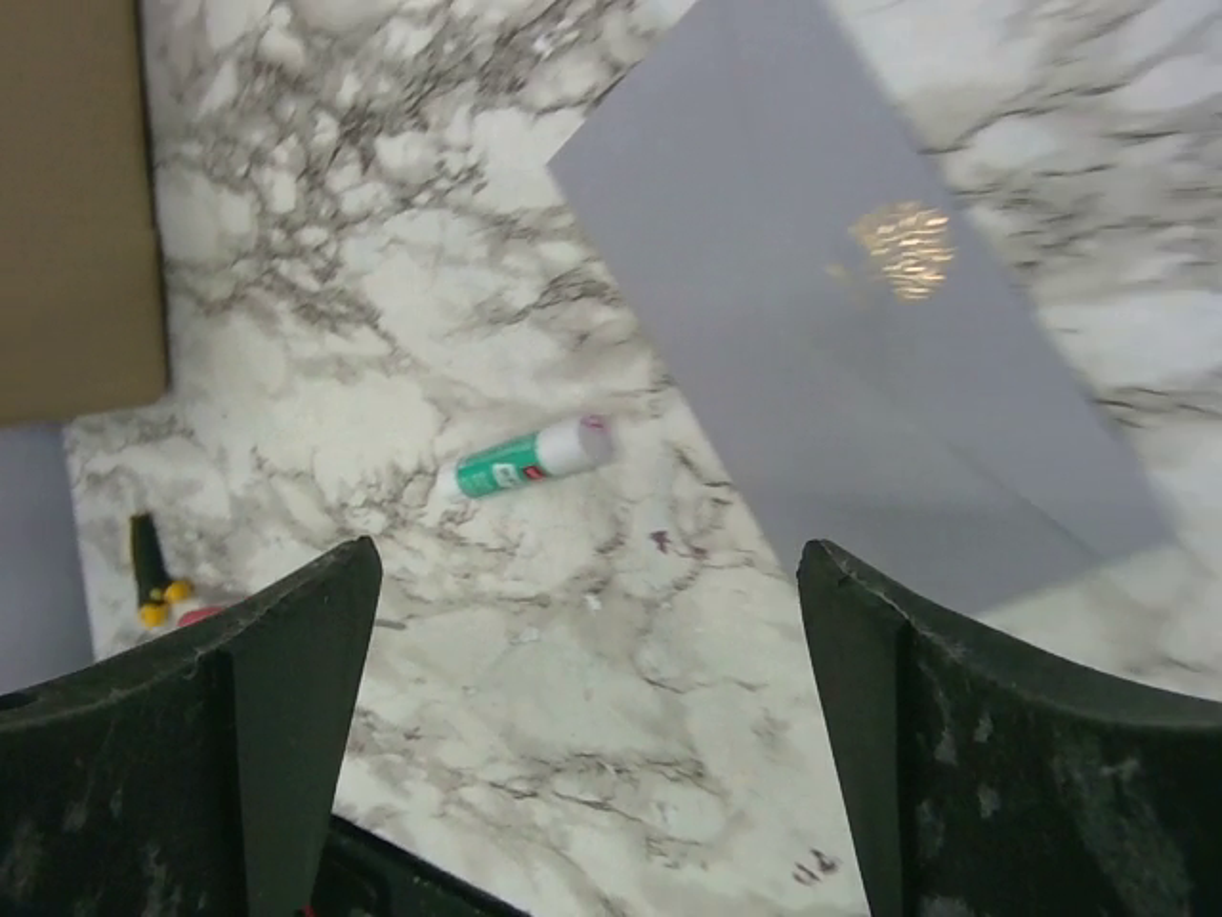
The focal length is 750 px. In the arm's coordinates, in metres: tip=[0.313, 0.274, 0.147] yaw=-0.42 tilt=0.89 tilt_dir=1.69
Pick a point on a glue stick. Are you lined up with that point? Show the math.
Glue stick: at (575, 444)
Spot straight below the gripper: (808, 473)
Gap right in the image ~ -0.088 m
Gap up in the image ~ 0.008 m
Image right, in the arm's axes = (cos(yaw), sin(yaw)) = (cos(-0.42), sin(-0.42)) = (0.913, -0.408)
Image up, in the arm's axes = (-sin(yaw), cos(yaw)) = (0.408, 0.913)
Move = gap right * image right + gap up * image up = -0.088 * (0.913, -0.408) + 0.008 * (0.408, 0.913) = (-0.077, 0.043) m
Target = tip + move = (0.313, 0.274) + (-0.077, 0.043) = (0.236, 0.317) m
Distance to move = sqrt((-0.077)**2 + 0.043**2) = 0.088 m
Lined up (within 0.02 m)? 0.088 >= 0.02, so no
